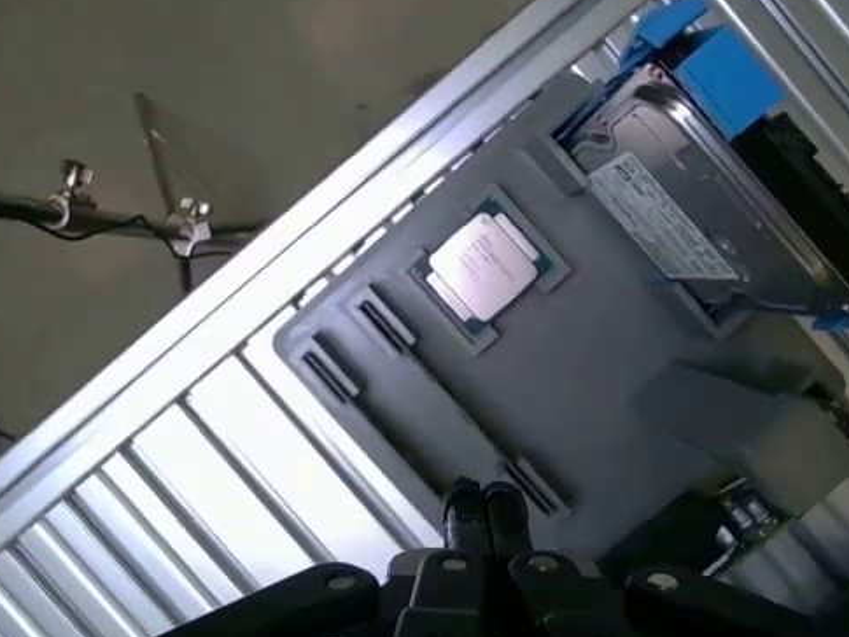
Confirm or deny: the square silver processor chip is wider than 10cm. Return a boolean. False
